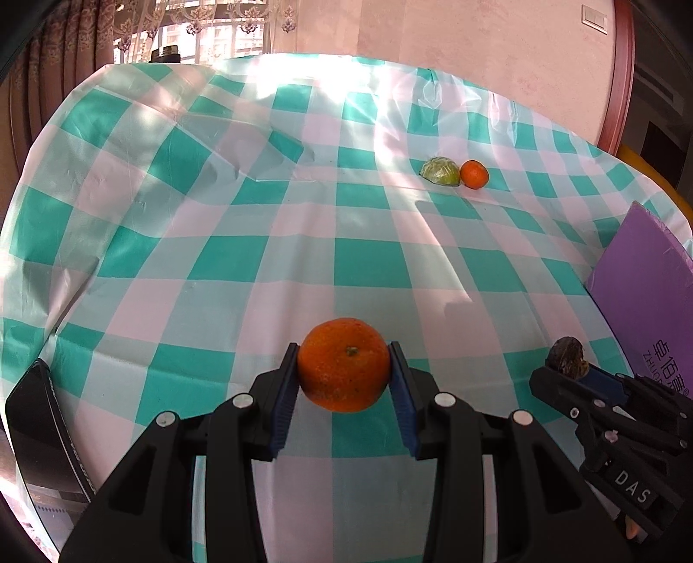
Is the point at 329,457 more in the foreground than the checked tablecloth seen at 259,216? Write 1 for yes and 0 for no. 1
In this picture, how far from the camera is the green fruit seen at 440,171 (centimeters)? It's roughly 32 cm from the lens.
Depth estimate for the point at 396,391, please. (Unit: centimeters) It's about 10 cm away.
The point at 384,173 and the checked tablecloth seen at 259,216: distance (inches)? roughly 7 in
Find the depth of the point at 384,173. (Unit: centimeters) I'd say 34 cm.
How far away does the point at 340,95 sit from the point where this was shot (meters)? I'd say 0.36 m.
